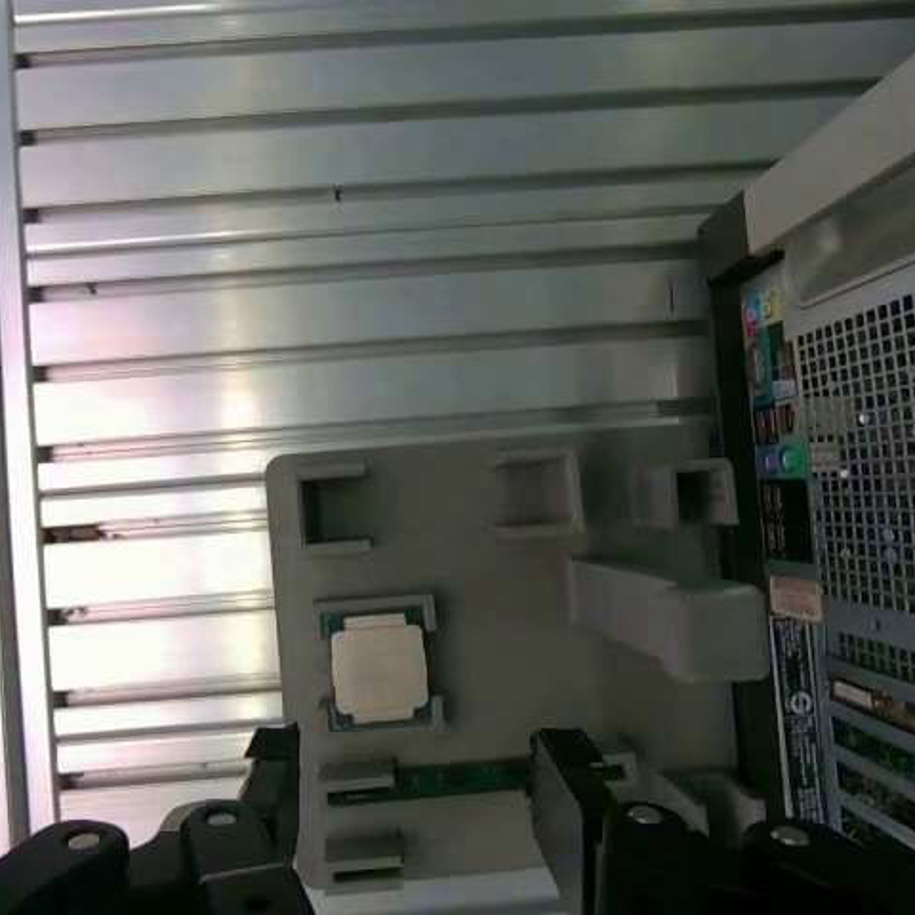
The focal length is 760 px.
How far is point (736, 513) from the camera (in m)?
0.327
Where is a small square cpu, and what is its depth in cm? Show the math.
Location: (376, 633)
Edge pixels: (376, 599), (383, 725)
Size in the image = sqrt((383 - 376)^2 + (725 - 599)^2) = 126 px
Physical size ≈ 5.7 cm
Distance = focal length * physical size / size in the image = 760 * 5.7 / 126 = 34.4 cm
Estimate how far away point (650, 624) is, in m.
0.256
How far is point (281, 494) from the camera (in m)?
0.359
